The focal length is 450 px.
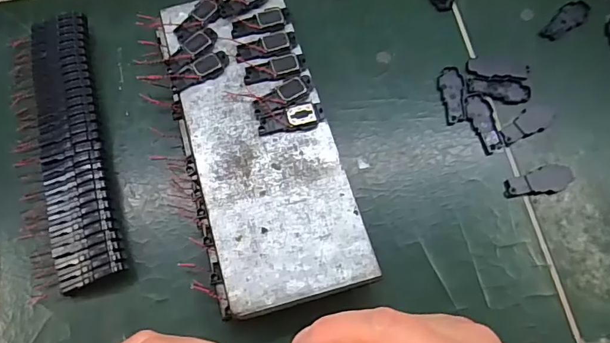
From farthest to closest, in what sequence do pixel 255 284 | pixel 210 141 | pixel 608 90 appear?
pixel 608 90, pixel 210 141, pixel 255 284

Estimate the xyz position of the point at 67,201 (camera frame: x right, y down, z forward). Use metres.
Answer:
(-0.141, 0.018, 0.258)

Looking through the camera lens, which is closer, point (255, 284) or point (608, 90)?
point (255, 284)

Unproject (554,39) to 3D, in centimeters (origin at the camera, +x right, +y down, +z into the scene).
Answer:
(16.8, -8.9, 31.9)

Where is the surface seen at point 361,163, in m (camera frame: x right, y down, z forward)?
(0.035, -0.005, 0.284)

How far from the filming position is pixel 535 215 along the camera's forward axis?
10.92 inches

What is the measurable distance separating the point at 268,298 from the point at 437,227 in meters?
0.109

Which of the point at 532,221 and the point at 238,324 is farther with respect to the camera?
the point at 532,221

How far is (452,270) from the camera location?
0.264m

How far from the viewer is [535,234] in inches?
10.74

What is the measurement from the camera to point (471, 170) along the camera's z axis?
0.934 feet

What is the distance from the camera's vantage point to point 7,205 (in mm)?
264

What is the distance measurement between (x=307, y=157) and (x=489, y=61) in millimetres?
148

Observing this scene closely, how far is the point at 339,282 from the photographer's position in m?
0.233

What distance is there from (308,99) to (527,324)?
173 millimetres

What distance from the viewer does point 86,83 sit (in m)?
0.281

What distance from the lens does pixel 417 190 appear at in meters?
0.280

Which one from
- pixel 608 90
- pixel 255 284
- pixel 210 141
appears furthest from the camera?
pixel 608 90

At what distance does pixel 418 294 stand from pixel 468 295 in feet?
0.088

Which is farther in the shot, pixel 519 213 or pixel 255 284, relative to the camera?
pixel 519 213

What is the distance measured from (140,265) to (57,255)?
47mm

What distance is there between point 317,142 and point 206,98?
72mm

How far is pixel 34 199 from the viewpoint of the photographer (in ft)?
0.876
